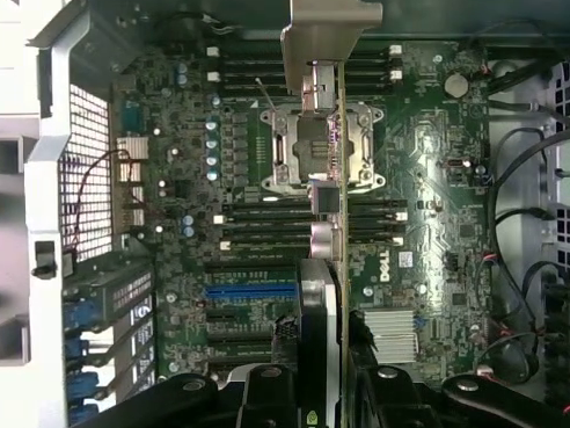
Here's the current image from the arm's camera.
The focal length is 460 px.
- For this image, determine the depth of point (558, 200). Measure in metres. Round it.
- 0.30 m.
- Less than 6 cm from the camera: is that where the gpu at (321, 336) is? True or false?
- False.
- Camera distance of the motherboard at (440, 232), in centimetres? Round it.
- 38 cm.
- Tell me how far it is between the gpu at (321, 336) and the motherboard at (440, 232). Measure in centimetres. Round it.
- 28 cm.
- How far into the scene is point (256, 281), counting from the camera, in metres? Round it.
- 0.38 m.
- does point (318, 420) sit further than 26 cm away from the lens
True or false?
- False.
